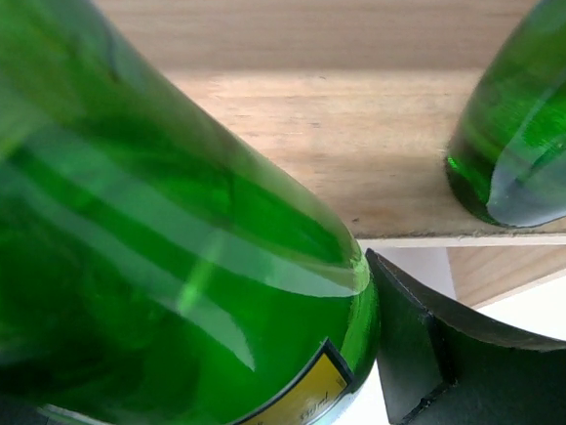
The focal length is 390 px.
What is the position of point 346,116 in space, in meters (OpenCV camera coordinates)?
(0.034, -0.051, 0.206)

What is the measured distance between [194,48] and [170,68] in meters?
0.02

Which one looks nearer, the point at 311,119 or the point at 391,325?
the point at 391,325

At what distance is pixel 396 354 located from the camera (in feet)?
0.34

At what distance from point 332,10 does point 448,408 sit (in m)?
0.23

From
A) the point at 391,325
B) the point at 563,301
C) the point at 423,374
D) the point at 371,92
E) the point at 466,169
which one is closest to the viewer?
the point at 423,374

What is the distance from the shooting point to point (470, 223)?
0.598 feet

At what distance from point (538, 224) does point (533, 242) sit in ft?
0.05

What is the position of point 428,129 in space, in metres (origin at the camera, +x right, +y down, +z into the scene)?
(0.078, -0.044, 0.203)

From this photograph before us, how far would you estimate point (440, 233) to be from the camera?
180mm

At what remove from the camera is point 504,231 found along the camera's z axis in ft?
0.59

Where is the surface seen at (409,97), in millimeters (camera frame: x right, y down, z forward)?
(70, -64, 212)

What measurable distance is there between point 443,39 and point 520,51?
98mm

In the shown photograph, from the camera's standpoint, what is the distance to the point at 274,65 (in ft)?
0.72

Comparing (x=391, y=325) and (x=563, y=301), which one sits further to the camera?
(x=563, y=301)

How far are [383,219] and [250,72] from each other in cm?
11.2

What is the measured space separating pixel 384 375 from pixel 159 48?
21.1cm

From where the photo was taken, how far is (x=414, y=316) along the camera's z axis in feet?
0.29

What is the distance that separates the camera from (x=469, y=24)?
0.23m

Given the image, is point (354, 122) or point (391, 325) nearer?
point (391, 325)

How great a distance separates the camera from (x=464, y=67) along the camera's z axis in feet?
0.72

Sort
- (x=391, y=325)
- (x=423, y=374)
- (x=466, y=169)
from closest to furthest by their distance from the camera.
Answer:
(x=423, y=374), (x=391, y=325), (x=466, y=169)

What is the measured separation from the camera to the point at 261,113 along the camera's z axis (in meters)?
0.21
